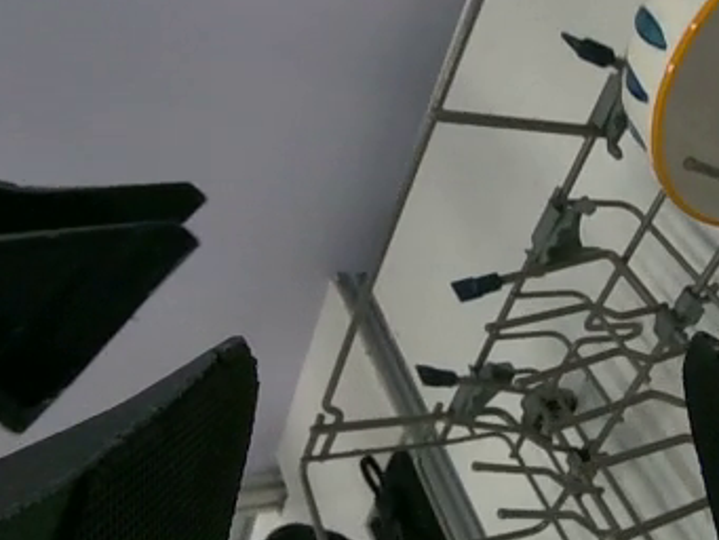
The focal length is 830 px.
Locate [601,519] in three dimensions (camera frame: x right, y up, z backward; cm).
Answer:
(13.5, -13.9, -45.4)

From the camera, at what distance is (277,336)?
2.858 ft

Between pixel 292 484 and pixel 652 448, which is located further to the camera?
pixel 292 484

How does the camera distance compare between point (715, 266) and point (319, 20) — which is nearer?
point (715, 266)

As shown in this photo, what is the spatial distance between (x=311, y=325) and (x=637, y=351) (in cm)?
49.5

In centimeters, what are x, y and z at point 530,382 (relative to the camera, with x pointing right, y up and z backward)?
(9.6, -6.3, -45.9)

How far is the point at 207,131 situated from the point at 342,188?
137mm

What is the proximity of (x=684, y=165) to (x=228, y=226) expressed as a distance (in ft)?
1.785

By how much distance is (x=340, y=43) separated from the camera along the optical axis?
65.9 cm

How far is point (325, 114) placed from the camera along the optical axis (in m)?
0.703

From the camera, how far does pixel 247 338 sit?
2.827ft

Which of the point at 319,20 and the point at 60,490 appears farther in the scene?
the point at 319,20

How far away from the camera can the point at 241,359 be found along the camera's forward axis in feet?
0.455

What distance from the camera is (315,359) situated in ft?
2.903

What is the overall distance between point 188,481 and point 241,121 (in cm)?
59.6

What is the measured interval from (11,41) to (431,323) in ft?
1.154

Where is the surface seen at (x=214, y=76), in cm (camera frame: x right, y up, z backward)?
(-11.0, 14.8, -65.0)

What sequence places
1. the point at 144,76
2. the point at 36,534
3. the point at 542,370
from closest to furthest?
1. the point at 36,534
2. the point at 542,370
3. the point at 144,76

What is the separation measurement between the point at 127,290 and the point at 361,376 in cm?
47.5

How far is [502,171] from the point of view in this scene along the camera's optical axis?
21.04 inches

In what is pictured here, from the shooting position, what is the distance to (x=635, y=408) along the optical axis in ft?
1.377

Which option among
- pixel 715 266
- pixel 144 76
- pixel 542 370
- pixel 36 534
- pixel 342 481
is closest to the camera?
pixel 36 534

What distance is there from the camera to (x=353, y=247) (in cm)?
81.7
